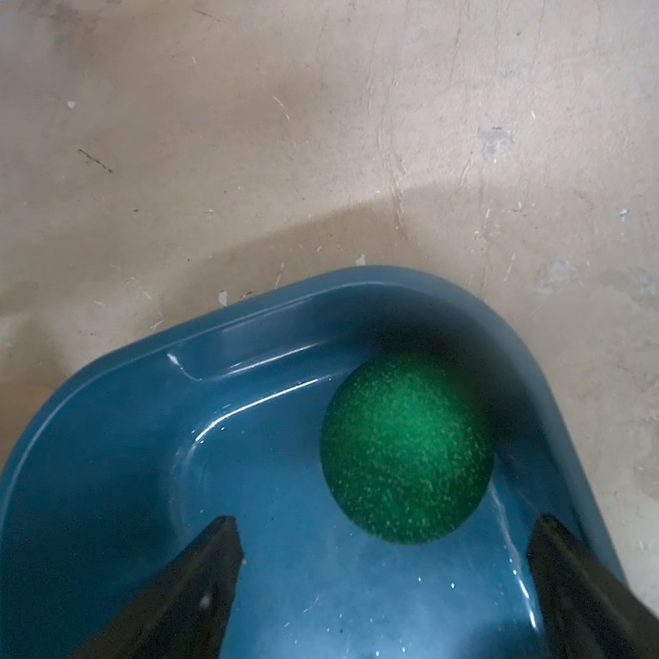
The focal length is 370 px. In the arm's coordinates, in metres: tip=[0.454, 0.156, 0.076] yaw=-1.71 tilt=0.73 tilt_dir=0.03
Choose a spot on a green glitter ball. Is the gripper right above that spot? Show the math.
Green glitter ball: at (408, 447)
Going straight down, the gripper lands at: (391, 526)
Gap right in the image ≈ 0.005 m
Gap up in the image ≈ 0.021 m
Image right, in the arm's axes = (cos(yaw), sin(yaw)) = (cos(-1.71), sin(-1.71)) = (-0.139, -0.990)
Image up, in the arm's axes = (-sin(yaw), cos(yaw)) = (0.990, -0.139)
Move = gap right × image right + gap up × image up = 0.005 × (-0.139, -0.990) + 0.021 × (0.990, -0.139) = (0.020, -0.008) m
New position = tip + move = (0.454, 0.156) + (0.020, -0.008) = (0.474, 0.148) m
Distance to move = √(0.020² + (-0.008)²) = 0.022 m
Lined up (within 0.02 m)? 0.022 ≥ 0.02, so no
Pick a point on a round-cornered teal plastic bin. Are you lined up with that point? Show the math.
Round-cornered teal plastic bin: at (173, 437)
Going straight down, the gripper lands at: (391, 526)
Gap right in the image ≈ -0.098 m
Gap up in the image ≈ 0.022 m
Image right, in the arm's axes = (cos(yaw), sin(yaw)) = (cos(-1.71), sin(-1.71)) = (-0.139, -0.990)
Image up, in the arm's axes = (-sin(yaw), cos(yaw)) = (0.990, -0.139)
Move = gap right × image right + gap up × image up = -0.098 × (-0.139, -0.990) + 0.022 × (0.990, -0.139) = (0.035, 0.094) m
New position = tip + move = (0.454, 0.156) + (0.035, 0.094) = (0.489, 0.250) m
Distance to move = √(0.035² + 0.094²) = 0.100 m
Lined up (within 0.02 m)? 0.100 ≥ 0.02, so no
